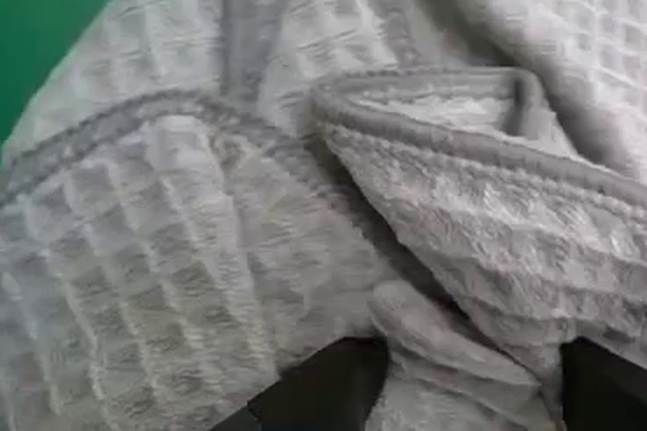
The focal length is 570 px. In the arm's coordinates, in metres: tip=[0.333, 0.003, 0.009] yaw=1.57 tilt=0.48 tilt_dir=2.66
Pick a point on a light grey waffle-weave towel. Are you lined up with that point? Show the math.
Light grey waffle-weave towel: at (419, 207)
Spot straight below the gripper: (463, 356)
Gap right in the picture ≈ -0.013 m
Gap up in the picture ≈ 0.026 m
Picture right, in the arm's axes = (cos(yaw), sin(yaw)) = (cos(1.57), sin(1.57)) = (0.001, 1.000)
Picture up, in the arm's axes = (-sin(yaw), cos(yaw)) = (-1.000, 0.001)
Move = gap right × picture right + gap up × picture up = -0.013 × (0.001, 1.000) + 0.026 × (-1.000, 0.001) = (-0.026, -0.013) m
Goal = tip + move = (0.333, 0.003) + (-0.026, -0.013) = (0.307, -0.010) m
Distance to move = √((-0.026)² + (-0.013)²) = 0.029 m
Lined up (within 0.02 m)? 0.029 ≥ 0.02, so no
